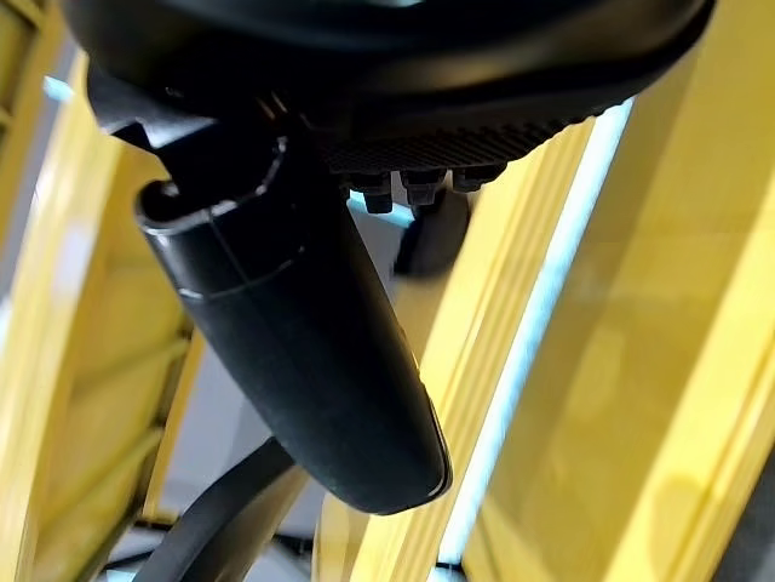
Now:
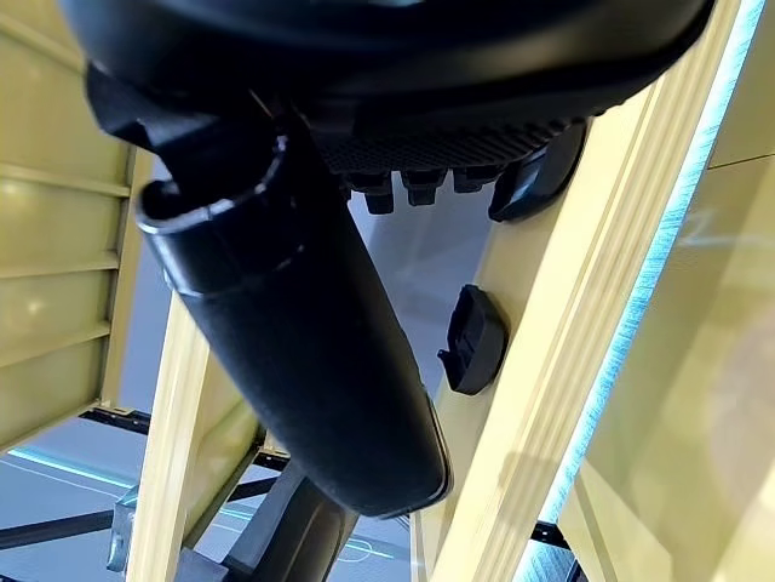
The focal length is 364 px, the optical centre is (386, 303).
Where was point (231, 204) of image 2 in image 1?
on the gripper
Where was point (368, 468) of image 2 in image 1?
on the gripper
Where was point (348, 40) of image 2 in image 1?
on the gripper
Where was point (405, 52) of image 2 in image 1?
on the gripper
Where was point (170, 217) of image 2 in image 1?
on the gripper
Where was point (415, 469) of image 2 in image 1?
on the gripper
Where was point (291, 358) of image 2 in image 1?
on the gripper
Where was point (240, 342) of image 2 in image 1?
on the gripper
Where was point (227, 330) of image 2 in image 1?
on the gripper
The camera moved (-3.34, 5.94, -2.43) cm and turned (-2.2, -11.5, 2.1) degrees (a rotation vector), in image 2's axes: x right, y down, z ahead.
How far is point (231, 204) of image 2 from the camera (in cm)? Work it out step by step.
Same point in image 1: it moves with the camera, so can't triangulate
Depth ≈ 4.9 cm
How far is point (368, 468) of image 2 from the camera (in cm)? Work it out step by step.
Same point in image 1: it moves with the camera, so can't triangulate
Depth ≈ 7.2 cm
